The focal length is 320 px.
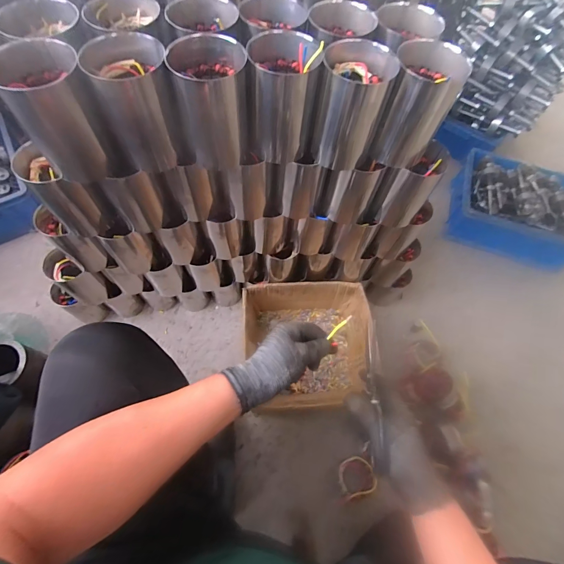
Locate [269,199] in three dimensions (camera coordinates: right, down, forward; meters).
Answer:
(-0.022, -0.148, 0.571)

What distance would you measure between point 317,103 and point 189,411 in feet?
1.340

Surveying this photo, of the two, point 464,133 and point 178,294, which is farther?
point 464,133

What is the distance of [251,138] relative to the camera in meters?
0.457

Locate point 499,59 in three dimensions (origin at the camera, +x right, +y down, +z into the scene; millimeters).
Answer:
(621, -635, 910)

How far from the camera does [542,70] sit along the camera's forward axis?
0.941 metres

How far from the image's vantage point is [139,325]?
0.870 m

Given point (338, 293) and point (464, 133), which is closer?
point (338, 293)

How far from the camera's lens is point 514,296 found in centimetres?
101.1

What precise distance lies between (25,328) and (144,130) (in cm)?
71.7

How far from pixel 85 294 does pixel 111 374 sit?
0.365 metres

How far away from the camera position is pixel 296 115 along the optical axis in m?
0.425

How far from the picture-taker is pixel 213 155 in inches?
18.19

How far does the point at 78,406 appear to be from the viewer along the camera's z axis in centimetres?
39.6

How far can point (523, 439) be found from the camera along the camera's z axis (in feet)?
2.753

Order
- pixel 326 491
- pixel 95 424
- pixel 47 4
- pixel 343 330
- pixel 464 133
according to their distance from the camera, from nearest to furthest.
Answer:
pixel 95 424 < pixel 47 4 < pixel 326 491 < pixel 343 330 < pixel 464 133

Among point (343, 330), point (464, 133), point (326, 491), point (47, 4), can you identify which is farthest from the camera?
point (464, 133)

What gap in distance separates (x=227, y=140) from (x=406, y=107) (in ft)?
0.797

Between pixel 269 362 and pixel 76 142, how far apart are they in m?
0.373

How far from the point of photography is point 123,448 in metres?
0.300

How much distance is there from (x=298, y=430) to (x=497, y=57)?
45.91 inches

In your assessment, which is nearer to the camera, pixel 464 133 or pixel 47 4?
pixel 47 4

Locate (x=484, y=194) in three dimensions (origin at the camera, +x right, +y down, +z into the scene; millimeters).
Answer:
(611, -264, 966)
